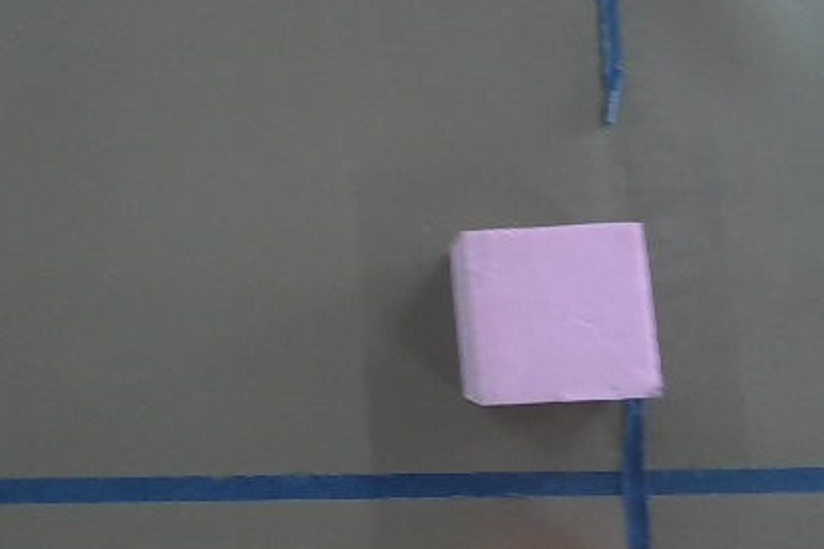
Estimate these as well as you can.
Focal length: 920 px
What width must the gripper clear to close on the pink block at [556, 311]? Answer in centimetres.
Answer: 6.7 centimetres
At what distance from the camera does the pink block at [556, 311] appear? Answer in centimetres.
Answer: 32.0 centimetres
